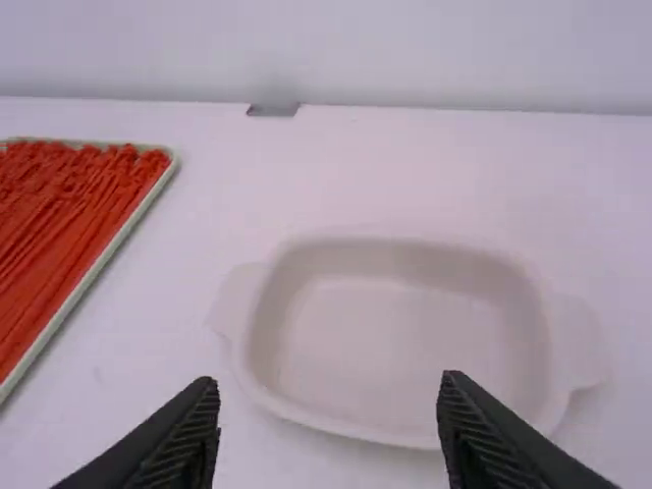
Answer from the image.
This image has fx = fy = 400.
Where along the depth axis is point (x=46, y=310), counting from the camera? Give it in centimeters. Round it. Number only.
32
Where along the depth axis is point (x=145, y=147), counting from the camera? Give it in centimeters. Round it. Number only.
46
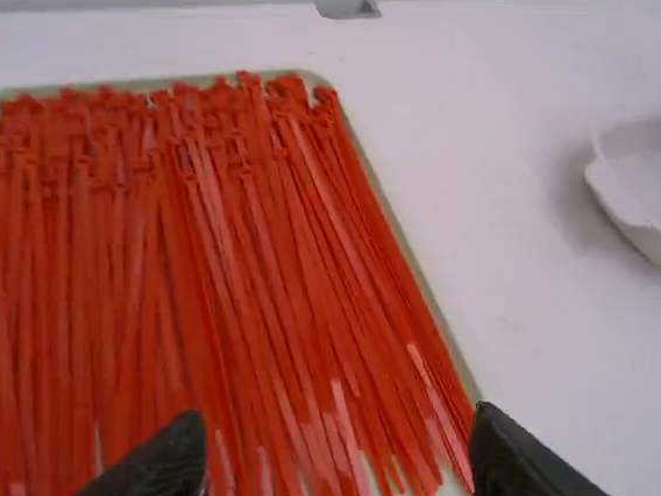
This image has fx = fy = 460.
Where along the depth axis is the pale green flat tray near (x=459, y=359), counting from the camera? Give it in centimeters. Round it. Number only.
26
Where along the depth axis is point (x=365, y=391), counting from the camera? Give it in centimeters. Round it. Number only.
24
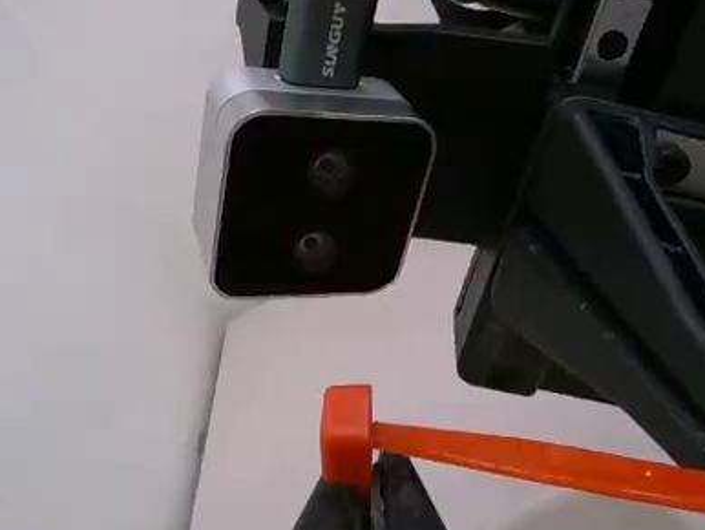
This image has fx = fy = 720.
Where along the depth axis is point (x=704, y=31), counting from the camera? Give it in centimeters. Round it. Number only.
13
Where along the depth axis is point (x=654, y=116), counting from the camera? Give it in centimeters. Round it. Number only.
13
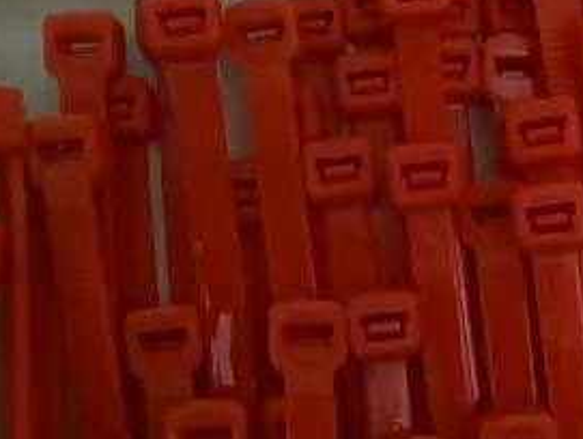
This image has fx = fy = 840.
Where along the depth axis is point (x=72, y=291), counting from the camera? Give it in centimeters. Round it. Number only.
11
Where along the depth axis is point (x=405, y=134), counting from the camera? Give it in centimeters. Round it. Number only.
11
